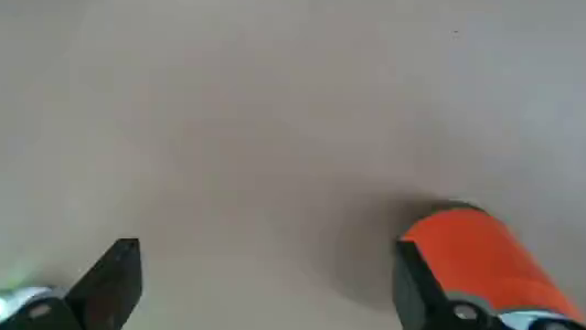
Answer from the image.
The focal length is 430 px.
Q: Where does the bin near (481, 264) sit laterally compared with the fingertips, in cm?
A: Best guess: 21.3 cm to the right.
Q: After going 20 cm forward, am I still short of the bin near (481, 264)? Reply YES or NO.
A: YES
